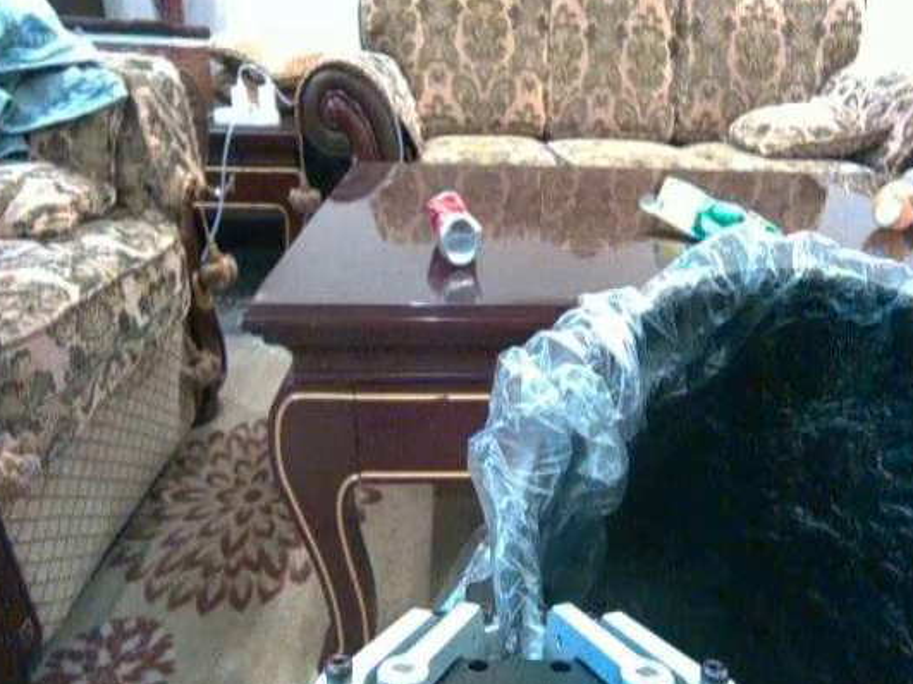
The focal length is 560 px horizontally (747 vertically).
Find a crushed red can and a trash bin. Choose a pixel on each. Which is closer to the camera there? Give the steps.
Crushed red can: pixel (458, 232), depth ≈ 76.2 cm
Trash bin: pixel (755, 452), depth ≈ 25.5 cm
Depths: 25.5 < 76.2
Answer: trash bin
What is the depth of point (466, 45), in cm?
224.3
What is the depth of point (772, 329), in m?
0.23
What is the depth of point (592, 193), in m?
1.20
